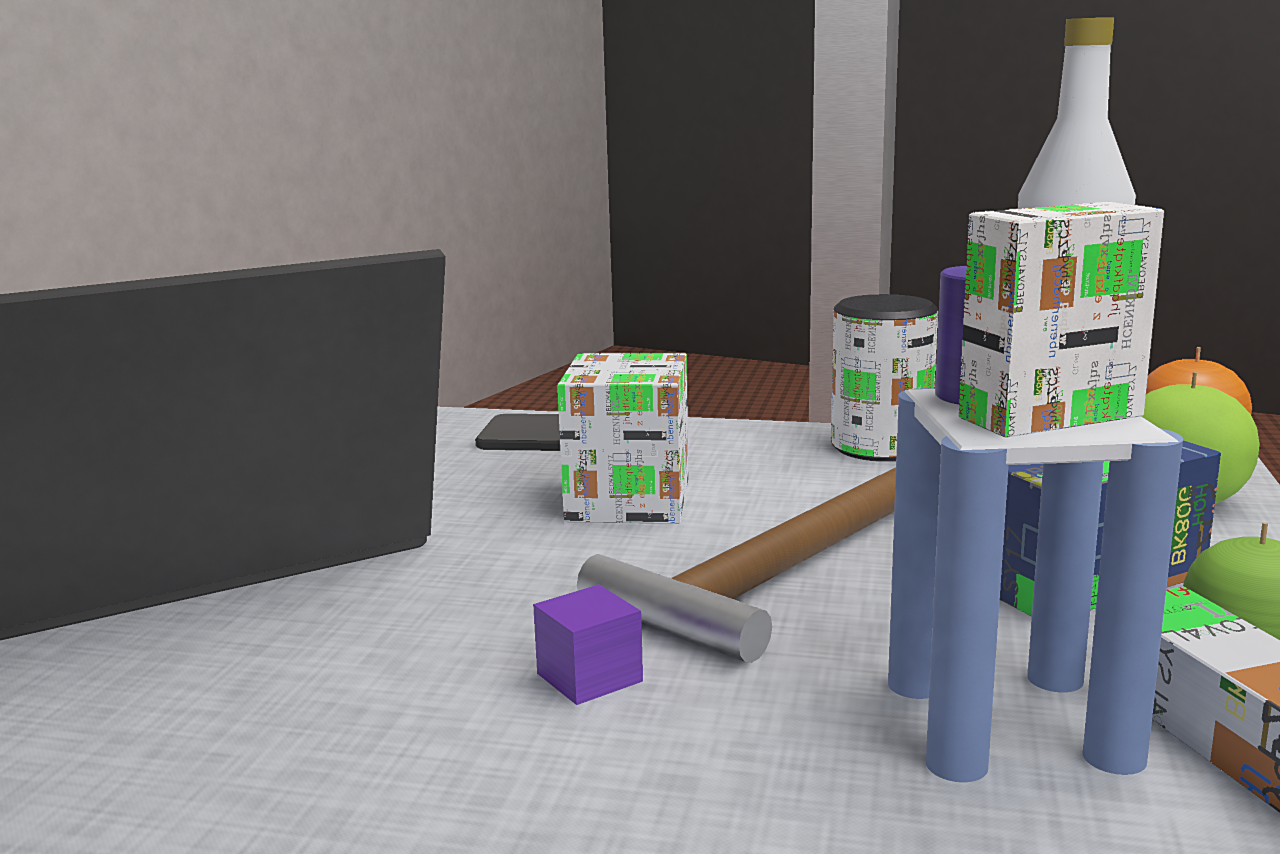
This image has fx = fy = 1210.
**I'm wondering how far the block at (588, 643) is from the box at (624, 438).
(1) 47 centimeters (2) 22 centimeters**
2

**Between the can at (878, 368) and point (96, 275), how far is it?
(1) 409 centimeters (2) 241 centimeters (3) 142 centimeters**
2

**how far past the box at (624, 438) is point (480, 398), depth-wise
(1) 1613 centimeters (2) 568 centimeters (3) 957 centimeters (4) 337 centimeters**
4

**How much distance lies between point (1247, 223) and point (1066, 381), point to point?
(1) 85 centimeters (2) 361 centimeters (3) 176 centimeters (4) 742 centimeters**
2

